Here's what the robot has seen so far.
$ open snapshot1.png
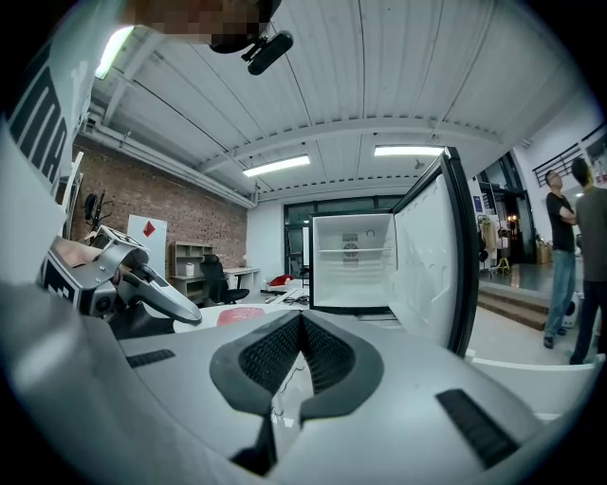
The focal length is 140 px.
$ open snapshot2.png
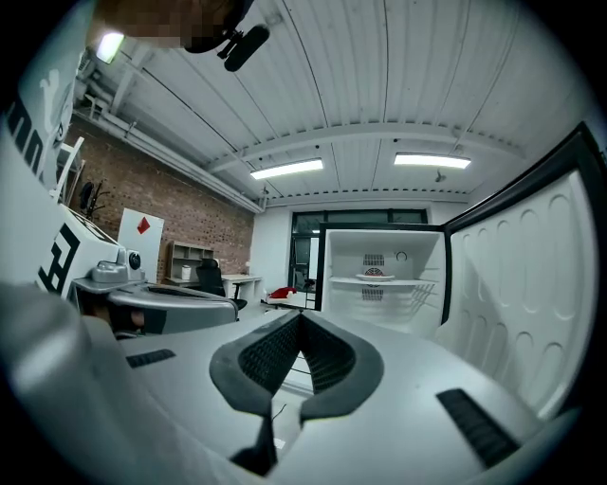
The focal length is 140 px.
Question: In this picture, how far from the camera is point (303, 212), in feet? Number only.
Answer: 13.3

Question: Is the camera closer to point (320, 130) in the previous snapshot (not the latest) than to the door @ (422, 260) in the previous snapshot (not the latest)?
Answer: No

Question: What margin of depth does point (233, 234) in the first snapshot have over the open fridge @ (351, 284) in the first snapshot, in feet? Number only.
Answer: 9.4

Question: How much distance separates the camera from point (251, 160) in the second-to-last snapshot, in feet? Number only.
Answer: 8.2

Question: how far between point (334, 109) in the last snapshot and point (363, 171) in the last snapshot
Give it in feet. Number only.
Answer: 4.6

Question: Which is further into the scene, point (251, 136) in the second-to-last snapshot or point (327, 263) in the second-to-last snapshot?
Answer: point (251, 136) in the second-to-last snapshot

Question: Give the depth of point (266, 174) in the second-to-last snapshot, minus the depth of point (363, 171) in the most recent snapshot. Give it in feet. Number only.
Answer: 2.1

